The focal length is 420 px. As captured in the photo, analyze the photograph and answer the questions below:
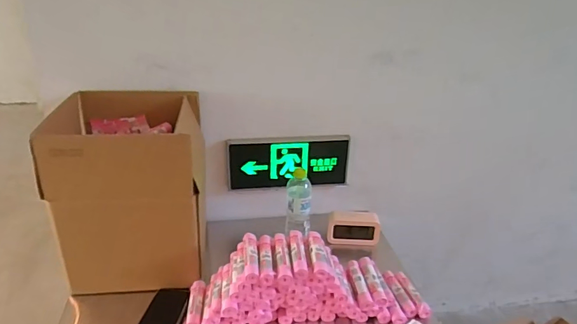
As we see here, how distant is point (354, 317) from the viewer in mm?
910

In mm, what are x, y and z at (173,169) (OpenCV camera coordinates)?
(-229, 15, 837)

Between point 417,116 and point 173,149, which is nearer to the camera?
point 173,149

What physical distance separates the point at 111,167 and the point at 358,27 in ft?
2.316

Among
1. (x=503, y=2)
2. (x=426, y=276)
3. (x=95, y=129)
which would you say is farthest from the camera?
(x=426, y=276)

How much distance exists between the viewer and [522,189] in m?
1.600

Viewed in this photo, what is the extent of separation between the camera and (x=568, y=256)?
5.752 ft

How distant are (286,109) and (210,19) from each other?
312 mm

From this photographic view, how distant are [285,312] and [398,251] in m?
0.778

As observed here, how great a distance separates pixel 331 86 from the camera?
3.723ft

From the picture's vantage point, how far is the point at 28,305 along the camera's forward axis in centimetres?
154.3

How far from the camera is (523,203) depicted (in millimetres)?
1626

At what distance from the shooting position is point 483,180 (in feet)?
5.060

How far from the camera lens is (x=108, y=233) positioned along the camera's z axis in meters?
0.870

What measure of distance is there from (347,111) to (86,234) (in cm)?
72.8

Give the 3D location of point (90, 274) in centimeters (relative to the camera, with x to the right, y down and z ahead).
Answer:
(-42.6, 24.1, 90.2)

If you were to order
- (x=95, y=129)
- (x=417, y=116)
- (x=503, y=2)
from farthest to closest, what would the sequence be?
(x=417, y=116) → (x=503, y=2) → (x=95, y=129)

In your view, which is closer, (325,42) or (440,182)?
(325,42)

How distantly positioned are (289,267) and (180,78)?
62.8cm

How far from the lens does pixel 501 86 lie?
52.18 inches

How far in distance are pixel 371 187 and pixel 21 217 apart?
1933 millimetres

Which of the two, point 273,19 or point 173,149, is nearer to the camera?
point 173,149

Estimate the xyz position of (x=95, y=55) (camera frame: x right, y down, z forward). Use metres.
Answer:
(-0.496, -0.274, 1.080)
